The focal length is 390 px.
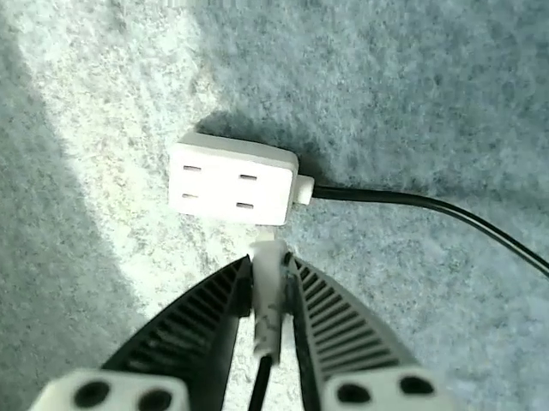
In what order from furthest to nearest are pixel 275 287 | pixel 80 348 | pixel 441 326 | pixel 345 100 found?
pixel 80 348 > pixel 441 326 > pixel 345 100 > pixel 275 287

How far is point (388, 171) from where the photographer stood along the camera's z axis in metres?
0.161

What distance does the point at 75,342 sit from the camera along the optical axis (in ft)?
0.822

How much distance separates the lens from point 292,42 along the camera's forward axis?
150 millimetres

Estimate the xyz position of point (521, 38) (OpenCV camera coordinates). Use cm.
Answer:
(8.4, -5.7, 13.2)

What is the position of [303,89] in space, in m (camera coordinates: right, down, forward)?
(0.011, -0.047, 0.156)

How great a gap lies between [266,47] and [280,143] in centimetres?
3.8

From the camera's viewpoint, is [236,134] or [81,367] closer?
[236,134]

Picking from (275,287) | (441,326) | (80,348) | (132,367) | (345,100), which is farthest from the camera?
(80,348)

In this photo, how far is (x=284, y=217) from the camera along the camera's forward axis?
15.5 centimetres

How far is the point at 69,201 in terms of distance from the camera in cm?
20.5

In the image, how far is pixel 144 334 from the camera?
0.093 metres

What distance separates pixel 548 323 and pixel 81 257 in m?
0.236

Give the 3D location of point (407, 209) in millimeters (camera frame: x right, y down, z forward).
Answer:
(56, 2, 165)

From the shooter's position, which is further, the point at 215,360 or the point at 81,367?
the point at 81,367

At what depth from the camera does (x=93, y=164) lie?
192 millimetres

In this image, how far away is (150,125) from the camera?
0.582 feet

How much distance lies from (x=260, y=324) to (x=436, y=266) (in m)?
0.093

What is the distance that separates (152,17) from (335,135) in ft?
0.291

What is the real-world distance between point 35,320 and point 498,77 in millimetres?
287

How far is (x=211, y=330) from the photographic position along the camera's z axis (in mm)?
95

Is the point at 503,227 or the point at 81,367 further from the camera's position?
the point at 81,367

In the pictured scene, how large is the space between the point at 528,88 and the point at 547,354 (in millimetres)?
121
